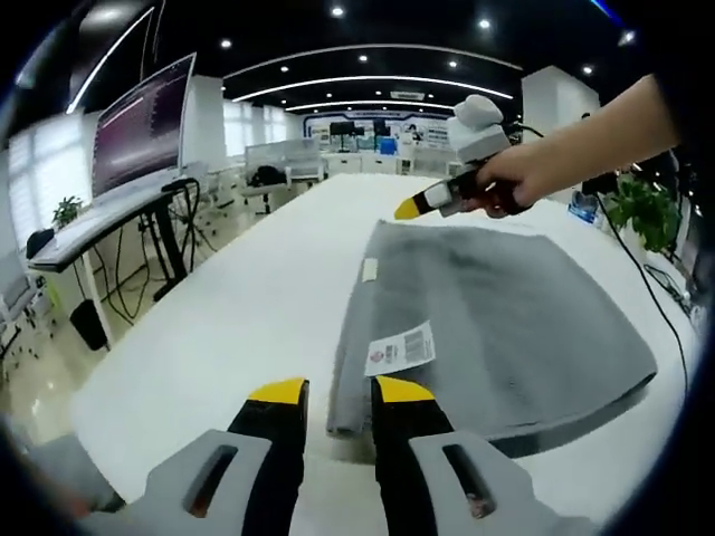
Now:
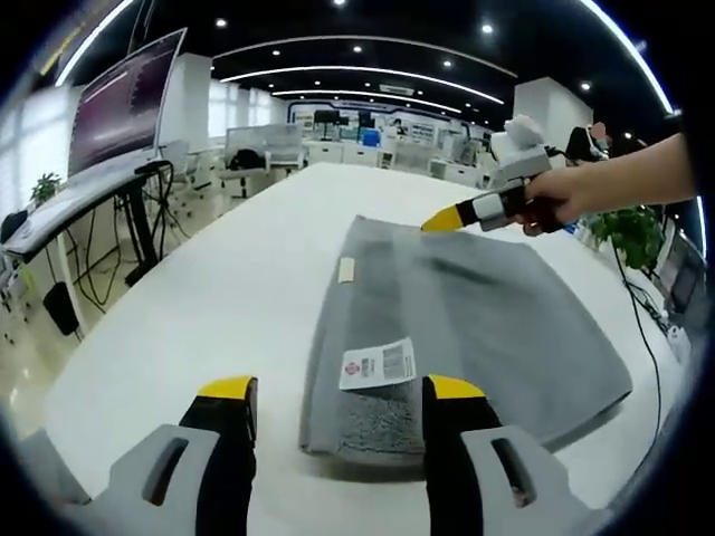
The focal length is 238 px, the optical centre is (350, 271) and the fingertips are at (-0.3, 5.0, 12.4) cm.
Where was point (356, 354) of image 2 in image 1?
[381, 343]
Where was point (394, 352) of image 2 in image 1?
[415, 337]
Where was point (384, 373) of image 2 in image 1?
[406, 357]
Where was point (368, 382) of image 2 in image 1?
[391, 367]
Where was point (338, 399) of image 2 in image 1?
[363, 385]
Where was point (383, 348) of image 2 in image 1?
[405, 335]
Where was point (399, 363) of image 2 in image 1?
[419, 347]
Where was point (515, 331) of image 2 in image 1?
[533, 316]
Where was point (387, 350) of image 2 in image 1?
[408, 336]
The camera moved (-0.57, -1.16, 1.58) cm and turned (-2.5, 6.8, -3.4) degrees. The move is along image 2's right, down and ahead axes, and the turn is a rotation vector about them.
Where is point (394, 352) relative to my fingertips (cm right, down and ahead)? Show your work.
Same point in image 1: (415, 337)
Lens distortion: small
Without the rotation = (415, 337) rotated by (2.5, -6.8, 3.4) degrees = (381, 327)
Disparity in y = 327 - 352 = -25 px
Pixels from centre = 327 - 271 = 56 px
Depth = (focal length * move down - pixels from centre * move ahead) / disparity = (238 * (-1.16) - 56 * 1.58) / (-25) = (-276.08 - 88.48) / (-25) = -364.56 / (-25) = 14.6 cm
Right of the camera ~ 2.9 cm
Down from the camera ~ 5.2 cm
From the fingertips = (right, down, depth) - fingertips = (2.9, 5.2, 14.6) - (-0.3, 5.0, 12.4) = (3.2, 0.2, 2.2) cm
Between the fingers? no
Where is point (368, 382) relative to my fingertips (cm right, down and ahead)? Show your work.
Same point in image 1: (391, 367)
Lens distortion: too large to triangulate
Depth by eye ~ 13.4 cm
Right of the camera ~ 1.1 cm
Down from the camera ~ 6.8 cm
From the fingertips = (right, down, depth) - fingertips = (1.1, 6.8, 13.4) - (-0.3, 5.0, 12.4) = (1.4, 1.8, 1.0) cm
Between the fingers? maybe
